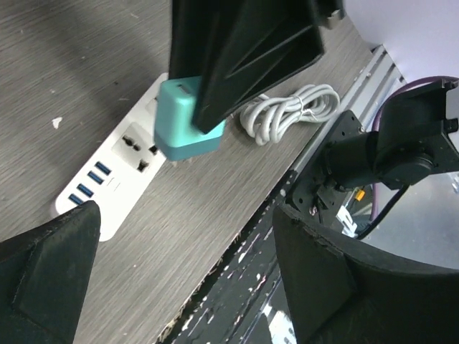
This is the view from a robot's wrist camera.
Query: Sliding the white power strip at (111,180) straight sideways in the image until it meets the teal plug at (181,140), which direction would it travel: left or right?
Result: Right
Query: If a laser dot intended for the white power strip at (111,180) fell on the teal plug at (181,140), would the dot be off to the right or left of where it should be?
Result: Right
